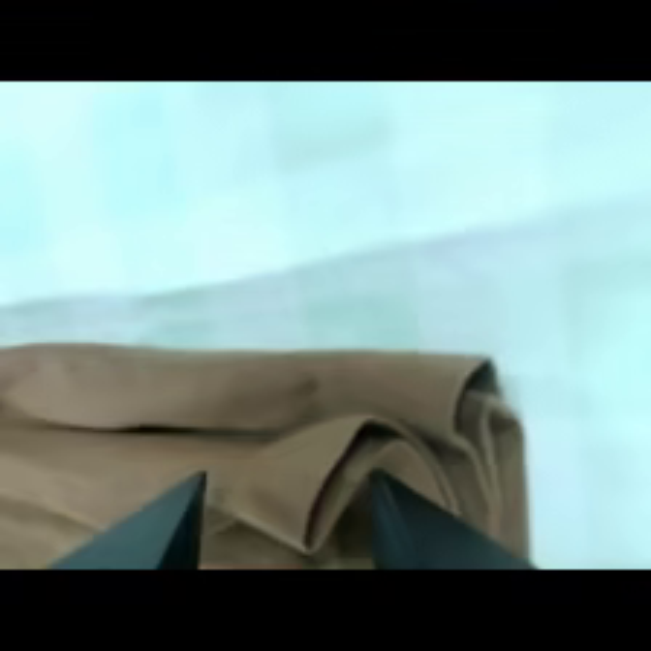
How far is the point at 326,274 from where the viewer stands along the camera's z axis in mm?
222

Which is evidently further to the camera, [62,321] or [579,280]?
[62,321]

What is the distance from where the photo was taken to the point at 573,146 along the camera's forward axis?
0.17 m

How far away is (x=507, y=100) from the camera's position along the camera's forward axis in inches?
6.92

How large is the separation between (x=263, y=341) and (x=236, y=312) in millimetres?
15

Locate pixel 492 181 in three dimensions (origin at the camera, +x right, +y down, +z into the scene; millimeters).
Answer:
(58, -50, 183)

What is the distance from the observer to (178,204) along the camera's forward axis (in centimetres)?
25.1

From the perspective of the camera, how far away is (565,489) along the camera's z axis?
0.19 meters

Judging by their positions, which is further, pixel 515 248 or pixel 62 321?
pixel 62 321

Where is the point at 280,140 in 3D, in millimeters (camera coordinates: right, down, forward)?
(-1, -72, 217)

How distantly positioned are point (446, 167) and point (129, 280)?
143 millimetres

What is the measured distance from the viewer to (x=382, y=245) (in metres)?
0.21

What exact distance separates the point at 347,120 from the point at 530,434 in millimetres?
109

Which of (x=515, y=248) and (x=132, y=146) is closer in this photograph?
(x=515, y=248)

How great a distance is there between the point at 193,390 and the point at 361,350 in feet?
0.22

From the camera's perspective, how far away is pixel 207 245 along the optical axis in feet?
0.81

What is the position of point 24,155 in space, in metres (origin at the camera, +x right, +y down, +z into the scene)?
(-0.114, -0.091, 0.296)

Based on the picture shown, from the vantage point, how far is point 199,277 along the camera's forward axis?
254 millimetres

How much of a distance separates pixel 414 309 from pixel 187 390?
0.293 feet

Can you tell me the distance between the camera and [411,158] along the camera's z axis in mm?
194

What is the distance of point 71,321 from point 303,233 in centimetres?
13.6
